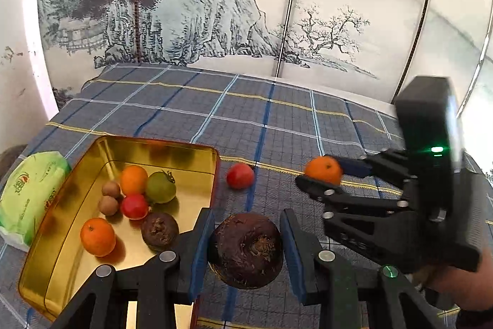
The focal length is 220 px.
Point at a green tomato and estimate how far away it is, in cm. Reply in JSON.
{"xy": [160, 187], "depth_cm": 23.2}
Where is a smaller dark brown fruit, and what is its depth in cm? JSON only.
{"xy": [159, 231], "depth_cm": 19.5}
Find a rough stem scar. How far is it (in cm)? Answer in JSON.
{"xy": [263, 247], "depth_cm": 9.5}
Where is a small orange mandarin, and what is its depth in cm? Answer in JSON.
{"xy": [98, 236], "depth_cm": 17.0}
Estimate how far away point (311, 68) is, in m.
0.703
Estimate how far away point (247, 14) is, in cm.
58.5
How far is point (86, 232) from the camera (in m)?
0.166
